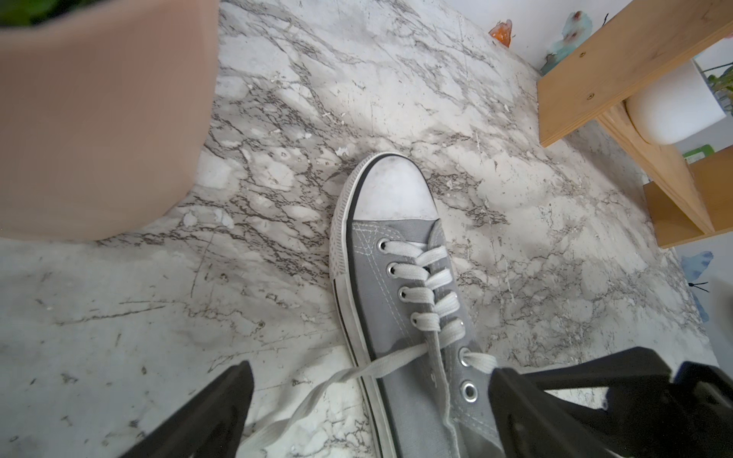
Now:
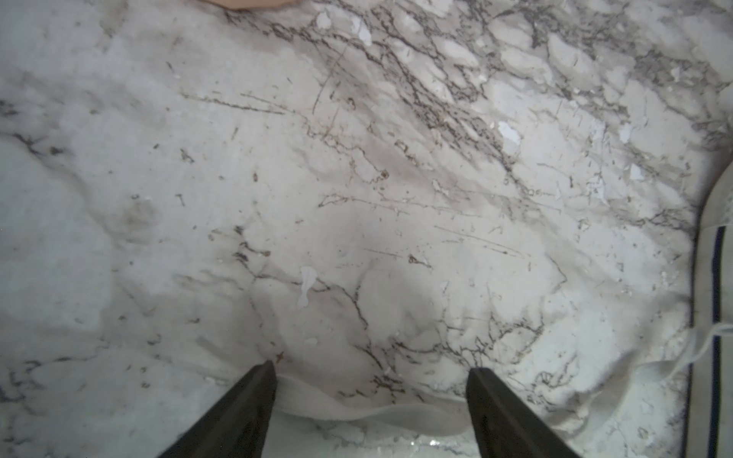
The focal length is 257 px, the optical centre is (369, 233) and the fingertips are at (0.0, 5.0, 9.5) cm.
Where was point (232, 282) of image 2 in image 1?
out of view
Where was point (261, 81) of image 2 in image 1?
[138, 286]
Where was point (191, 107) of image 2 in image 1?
[69, 332]
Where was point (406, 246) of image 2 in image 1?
[289, 374]
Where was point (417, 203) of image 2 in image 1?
[291, 336]
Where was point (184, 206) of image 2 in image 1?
[72, 426]
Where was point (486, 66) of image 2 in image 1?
[326, 217]
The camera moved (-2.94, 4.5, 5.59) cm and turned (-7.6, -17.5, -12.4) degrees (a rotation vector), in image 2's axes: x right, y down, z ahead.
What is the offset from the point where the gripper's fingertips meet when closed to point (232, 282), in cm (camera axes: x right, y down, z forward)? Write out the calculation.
Match in image 1: out of view, so can't triangulate
Depth by eye ~ 10.0 cm
Right of the camera = (x - centre x) * depth / focal length = (232 - 369) * 10.0 / 257 = -5.3 cm
Down from the camera = (y - centre y) * depth / focal length = (282 - 233) * 10.0 / 257 = 1.9 cm
From the fingertips = (right, down, depth) - fingertips = (-5.3, 1.9, 10.0) - (0.0, 5.0, 9.5) = (-5.3, -3.1, 0.5) cm
Is that point where the fingertips would close? no
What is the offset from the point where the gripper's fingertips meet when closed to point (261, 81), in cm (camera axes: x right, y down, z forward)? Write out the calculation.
Match in image 1: (138, 286)
Lens distortion: small, but non-square pixels can throw off triangulation
Depth by eye ~ 11.0 cm
Right of the camera ~ -4.6 cm
Down from the camera ~ -6.1 cm
From the fingertips = (right, down, depth) - fingertips = (-4.6, -6.1, 11.0) - (0.0, 5.0, 9.5) = (-4.6, -11.1, 1.5) cm
Is that point where the fingertips would close? no
